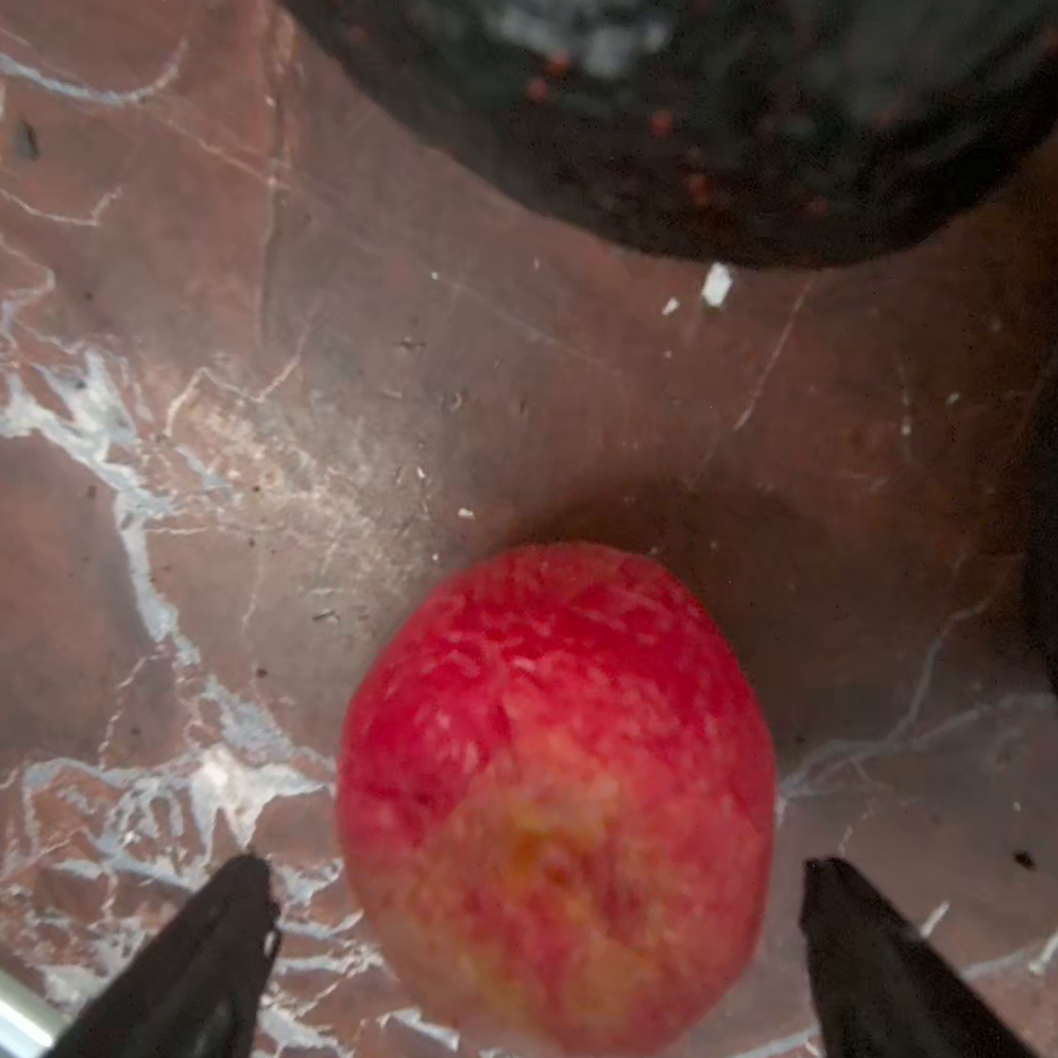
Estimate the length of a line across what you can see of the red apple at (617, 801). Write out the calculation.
Physical size ≈ 4.8 cm
Opposite edges: (338, 784), (775, 812)
Apparent size = √((775 - 338)² + (812 - 784)²) = 438 px
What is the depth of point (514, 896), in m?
0.07
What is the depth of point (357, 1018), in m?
0.14
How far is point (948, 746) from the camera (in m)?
0.11
